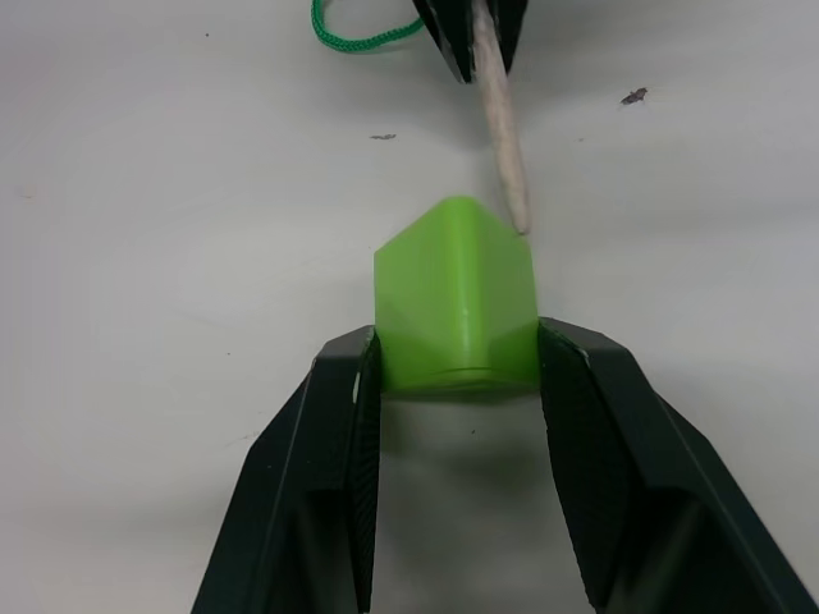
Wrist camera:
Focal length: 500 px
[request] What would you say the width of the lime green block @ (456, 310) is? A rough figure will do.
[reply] 3 centimetres
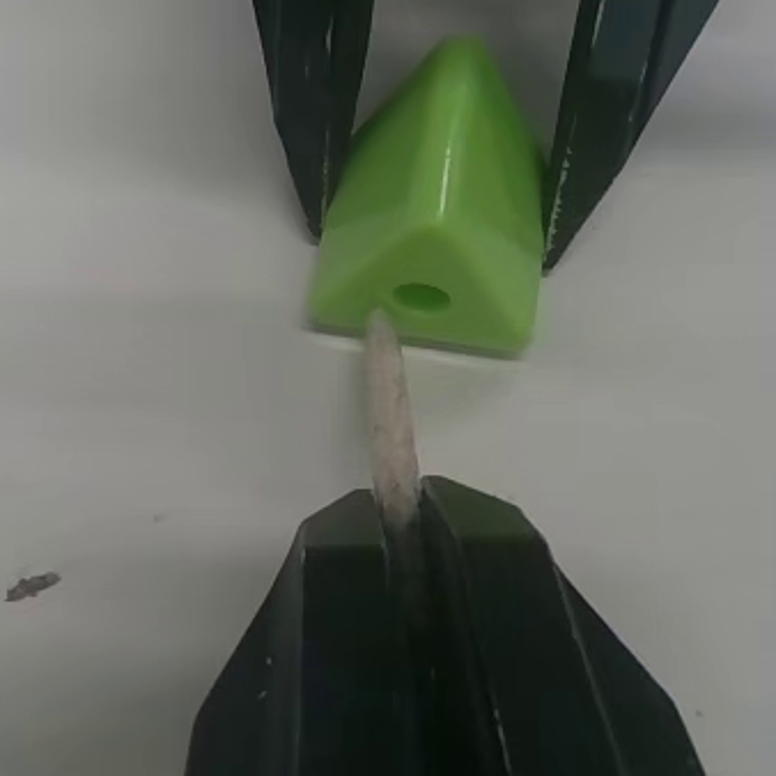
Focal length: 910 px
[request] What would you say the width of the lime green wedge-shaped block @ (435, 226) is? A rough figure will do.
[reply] 3 centimetres
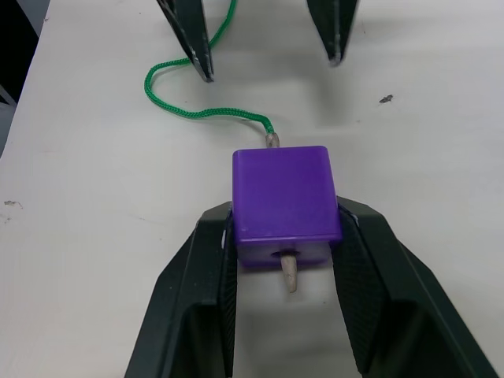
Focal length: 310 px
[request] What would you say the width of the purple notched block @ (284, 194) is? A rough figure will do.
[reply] 3 centimetres
